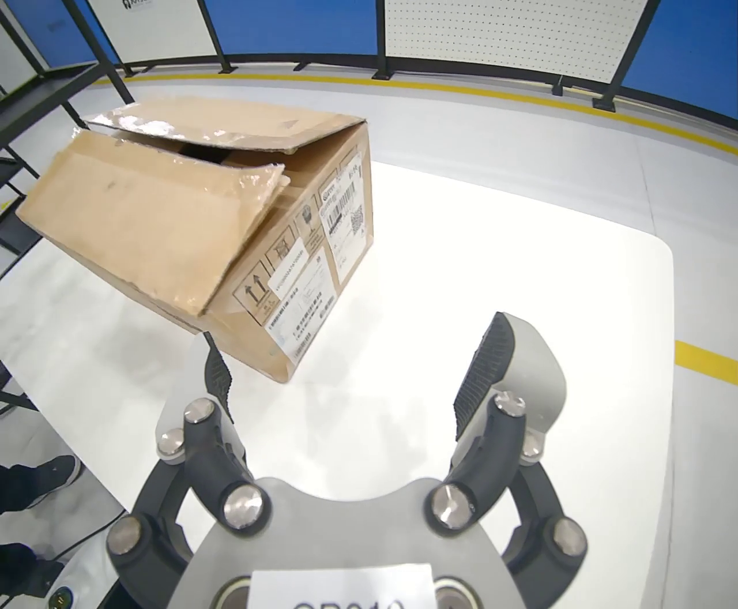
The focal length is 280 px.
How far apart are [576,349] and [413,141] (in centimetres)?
162.3

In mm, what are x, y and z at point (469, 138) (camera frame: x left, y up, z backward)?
(-632, 955, -1543)

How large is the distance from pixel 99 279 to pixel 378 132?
1674 millimetres

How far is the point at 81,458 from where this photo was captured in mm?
286

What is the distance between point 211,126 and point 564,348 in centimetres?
42.8

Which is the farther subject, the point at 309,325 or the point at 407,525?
the point at 309,325

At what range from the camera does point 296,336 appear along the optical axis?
0.295 metres

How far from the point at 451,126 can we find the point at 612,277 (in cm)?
166.6

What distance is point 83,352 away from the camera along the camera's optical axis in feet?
1.146

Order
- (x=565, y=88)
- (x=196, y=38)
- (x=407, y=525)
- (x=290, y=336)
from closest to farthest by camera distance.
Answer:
1. (x=407, y=525)
2. (x=290, y=336)
3. (x=565, y=88)
4. (x=196, y=38)

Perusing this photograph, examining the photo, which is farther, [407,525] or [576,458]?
[576,458]

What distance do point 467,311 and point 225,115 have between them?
0.340 meters

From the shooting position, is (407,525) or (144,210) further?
(144,210)

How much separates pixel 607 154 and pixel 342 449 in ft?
6.558

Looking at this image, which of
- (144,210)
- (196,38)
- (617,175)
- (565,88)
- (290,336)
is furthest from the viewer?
(196,38)

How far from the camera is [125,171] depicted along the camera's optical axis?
239 mm

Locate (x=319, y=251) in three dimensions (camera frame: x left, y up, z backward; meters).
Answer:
(0.040, 0.052, -0.276)

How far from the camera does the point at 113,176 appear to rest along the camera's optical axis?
0.788 feet

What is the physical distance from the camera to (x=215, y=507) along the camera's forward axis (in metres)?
0.060

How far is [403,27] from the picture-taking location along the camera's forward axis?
5.745 ft

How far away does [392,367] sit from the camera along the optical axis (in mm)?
309

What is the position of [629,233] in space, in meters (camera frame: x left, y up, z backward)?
(-0.390, 0.104, -0.372)

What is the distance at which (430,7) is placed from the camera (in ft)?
5.216
